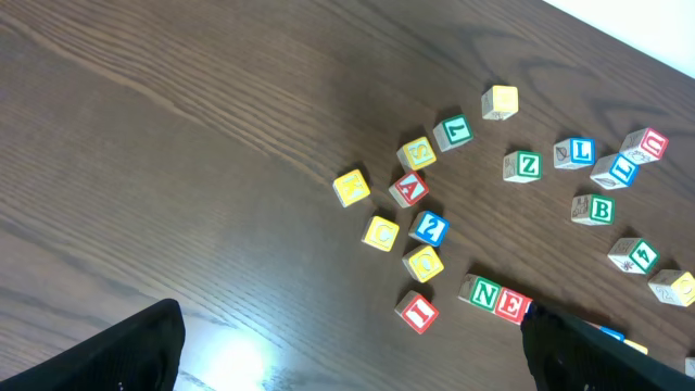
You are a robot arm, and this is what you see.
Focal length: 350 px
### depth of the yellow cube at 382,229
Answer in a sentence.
I'd estimate 37.5 centimetres.

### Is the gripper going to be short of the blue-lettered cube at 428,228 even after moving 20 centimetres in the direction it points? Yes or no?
yes

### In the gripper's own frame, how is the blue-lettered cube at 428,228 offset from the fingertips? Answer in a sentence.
It's 8.4 centimetres right, 12.6 centimetres down and 25.5 centimetres forward.

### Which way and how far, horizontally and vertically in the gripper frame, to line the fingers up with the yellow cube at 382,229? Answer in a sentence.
The sideways and vertical offset from the gripper's axis to the yellow cube at 382,229 is 3.5 centimetres right and 12.5 centimetres down.

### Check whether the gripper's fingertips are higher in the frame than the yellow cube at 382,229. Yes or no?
No.

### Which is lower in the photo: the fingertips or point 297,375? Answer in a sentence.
In the photo, point 297,375 appears lower than the fingertips.

